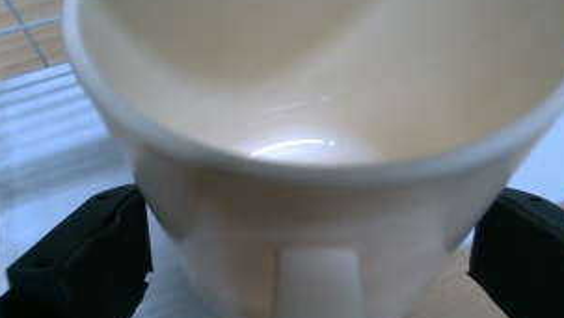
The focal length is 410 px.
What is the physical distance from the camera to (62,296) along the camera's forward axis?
2.36 inches

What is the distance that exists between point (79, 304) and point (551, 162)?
16.6 cm

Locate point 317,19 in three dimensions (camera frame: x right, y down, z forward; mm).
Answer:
(10, -39, 117)

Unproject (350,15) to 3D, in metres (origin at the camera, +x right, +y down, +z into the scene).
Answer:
(0.018, -0.037, 0.106)

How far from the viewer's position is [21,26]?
0.177 meters

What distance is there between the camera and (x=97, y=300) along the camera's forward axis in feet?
0.226

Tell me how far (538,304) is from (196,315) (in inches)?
3.68

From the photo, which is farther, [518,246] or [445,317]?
[445,317]

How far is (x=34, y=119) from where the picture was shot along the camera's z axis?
0.562 feet

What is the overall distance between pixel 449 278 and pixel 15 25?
0.262 m

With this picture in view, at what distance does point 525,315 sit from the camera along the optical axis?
77mm

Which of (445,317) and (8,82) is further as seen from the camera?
(8,82)

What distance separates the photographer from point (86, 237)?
6.9 cm

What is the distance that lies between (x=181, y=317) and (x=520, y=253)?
9.6 centimetres

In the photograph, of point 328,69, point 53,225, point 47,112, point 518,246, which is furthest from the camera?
point 47,112

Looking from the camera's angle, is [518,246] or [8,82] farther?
[8,82]

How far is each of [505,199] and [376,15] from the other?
5.4 cm

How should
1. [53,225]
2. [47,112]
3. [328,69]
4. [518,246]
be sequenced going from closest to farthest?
[518,246], [328,69], [53,225], [47,112]

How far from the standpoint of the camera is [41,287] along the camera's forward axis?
6.0 cm

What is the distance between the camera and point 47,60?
0.705 ft

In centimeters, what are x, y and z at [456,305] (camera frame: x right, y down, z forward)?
(6.1, 5.1, 14.0)

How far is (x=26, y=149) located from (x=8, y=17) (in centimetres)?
12.3

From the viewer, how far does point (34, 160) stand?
0.522 feet
